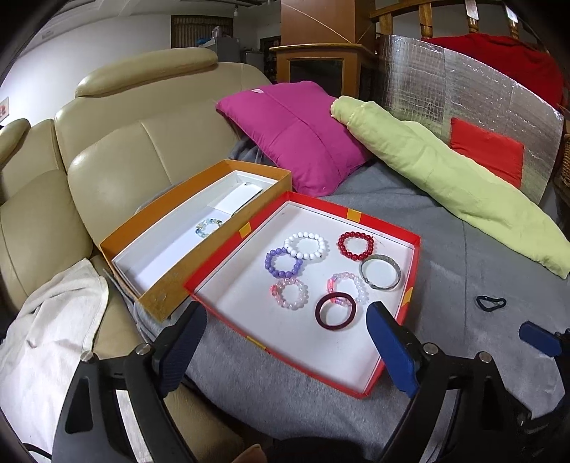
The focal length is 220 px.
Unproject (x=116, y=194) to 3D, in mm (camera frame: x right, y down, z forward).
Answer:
(-377, -111, 375)

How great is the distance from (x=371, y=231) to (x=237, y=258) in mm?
229

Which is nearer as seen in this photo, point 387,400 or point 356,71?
point 387,400

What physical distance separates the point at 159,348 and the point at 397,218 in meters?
0.44

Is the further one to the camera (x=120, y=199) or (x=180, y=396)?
(x=120, y=199)

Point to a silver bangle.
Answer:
[380, 273]

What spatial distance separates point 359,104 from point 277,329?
540mm

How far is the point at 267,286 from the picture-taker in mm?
295

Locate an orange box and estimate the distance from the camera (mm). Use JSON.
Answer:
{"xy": [157, 295], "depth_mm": 238}

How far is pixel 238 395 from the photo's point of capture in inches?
8.17

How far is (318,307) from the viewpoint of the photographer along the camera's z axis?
25.9 cm

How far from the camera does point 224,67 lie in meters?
0.63

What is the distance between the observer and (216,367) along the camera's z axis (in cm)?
23.5

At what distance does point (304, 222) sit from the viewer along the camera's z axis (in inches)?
15.28

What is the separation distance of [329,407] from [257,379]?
0.288ft

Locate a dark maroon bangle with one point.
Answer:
(336, 311)

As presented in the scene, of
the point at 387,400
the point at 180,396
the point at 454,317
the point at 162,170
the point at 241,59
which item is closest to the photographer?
the point at 387,400

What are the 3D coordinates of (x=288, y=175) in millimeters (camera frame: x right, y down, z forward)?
(8, -138, 422)

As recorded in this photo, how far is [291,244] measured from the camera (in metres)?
0.35

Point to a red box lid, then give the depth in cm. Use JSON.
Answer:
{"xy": [388, 228], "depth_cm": 33.8}

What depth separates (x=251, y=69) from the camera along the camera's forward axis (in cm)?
75.9
